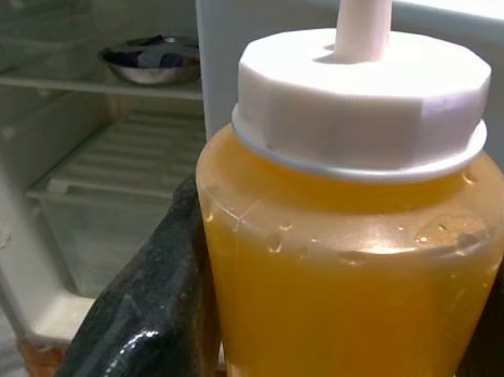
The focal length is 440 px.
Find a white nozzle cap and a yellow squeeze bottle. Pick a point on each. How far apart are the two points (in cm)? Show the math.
White nozzle cap: pixel (360, 103), depth ~ 5.3 cm
Yellow squeeze bottle: pixel (358, 205), depth ~ 5.8 cm
Difference across the image ~ 1.3 cm
Depth difference = 5.8 - 5.3 = 0.5 cm
Straight-line distance = sqrt(difference across the image**2 + depth difference**2) = sqrt(1.3**2 + 0.5**2) = 1.4 cm
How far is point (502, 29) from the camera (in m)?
0.141
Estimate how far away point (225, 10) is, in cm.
25.8
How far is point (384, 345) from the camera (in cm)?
5.9
